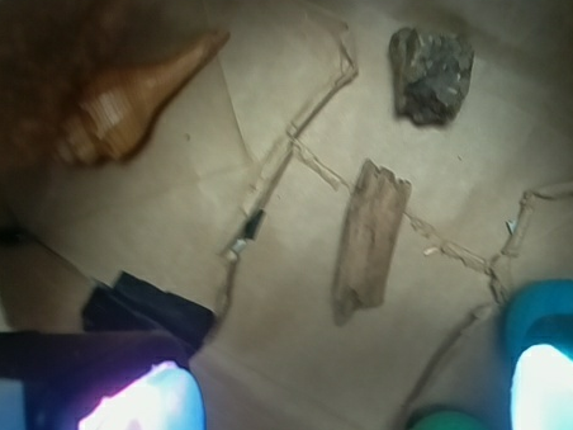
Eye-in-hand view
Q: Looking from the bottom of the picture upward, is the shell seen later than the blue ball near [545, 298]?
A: Yes.
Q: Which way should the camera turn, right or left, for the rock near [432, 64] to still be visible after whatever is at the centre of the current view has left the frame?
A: Right.
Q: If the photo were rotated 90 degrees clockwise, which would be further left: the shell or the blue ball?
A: The blue ball.
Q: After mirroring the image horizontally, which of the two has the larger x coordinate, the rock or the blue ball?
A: The rock.
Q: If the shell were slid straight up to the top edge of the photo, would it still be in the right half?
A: No.
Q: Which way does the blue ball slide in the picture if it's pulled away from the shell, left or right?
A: Right.
